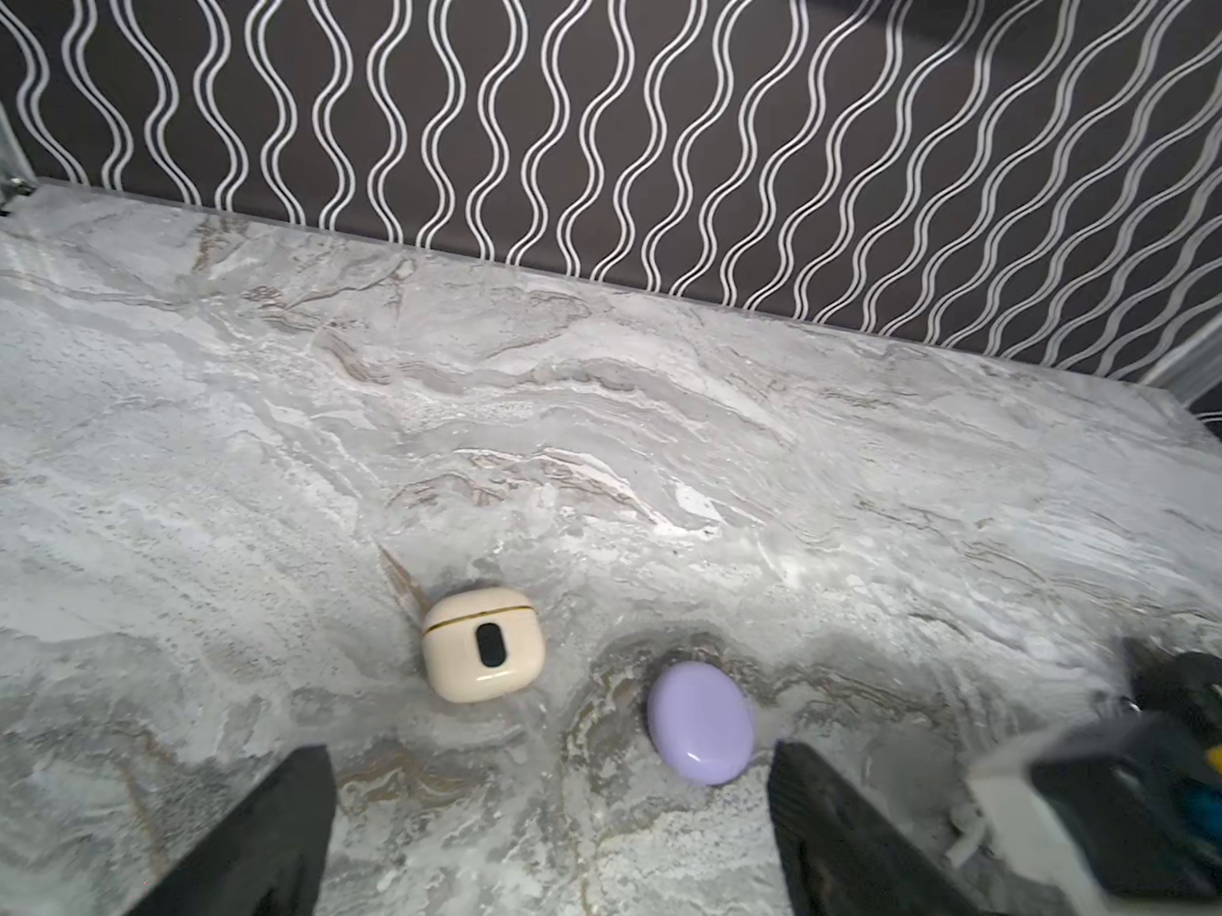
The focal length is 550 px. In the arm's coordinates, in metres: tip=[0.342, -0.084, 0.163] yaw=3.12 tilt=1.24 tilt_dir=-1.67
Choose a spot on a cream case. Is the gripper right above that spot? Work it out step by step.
Cream case: at (484, 643)
Going straight down, the gripper lands at: (458, 914)
Gap right in the image ≈ -0.002 m
Gap up in the image ≈ 0.087 m
Image right, in the arm's axes = (cos(yaw), sin(yaw)) = (cos(3.12), sin(3.12)) = (-1.000, 0.022)
Image up, in the arm's axes = (-sin(yaw), cos(yaw)) = (-0.022, -1.000)
Move = gap right · image right + gap up · image up = -0.002 · (-1.000, 0.022) + 0.087 · (-0.022, -1.000) = (0.000, -0.087) m
New position = tip + move = (0.342, -0.084) + (0.000, -0.087) = (0.342, -0.171) m
Distance to move = √(0.000² + (-0.087)²) = 0.087 m
Lined up (within 0.02 m)? 0.087 ≥ 0.02, so no
